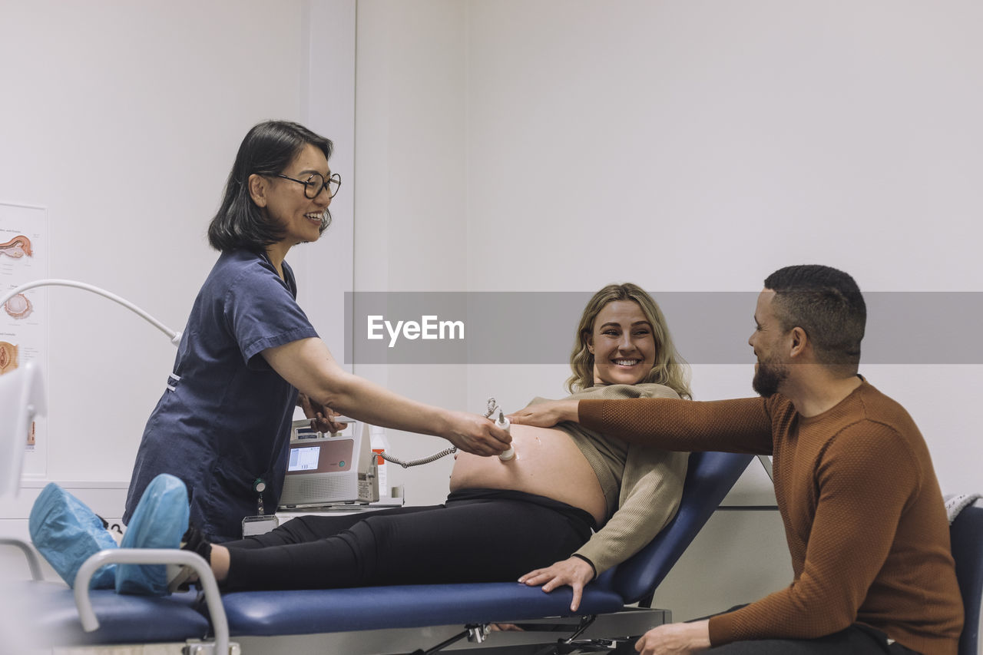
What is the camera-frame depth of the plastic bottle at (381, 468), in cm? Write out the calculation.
Edges: (377, 426), (383, 500)
Actual span across the line of sight: about 23.4 cm
Span in the image = sqrt((383 - 377)^2 + (500 - 426)^2) = 74 px
Focal length: about 890 px
Depth = focal length * actual span / span in the image = 890 * 23.4 / 74 = 281.4 cm
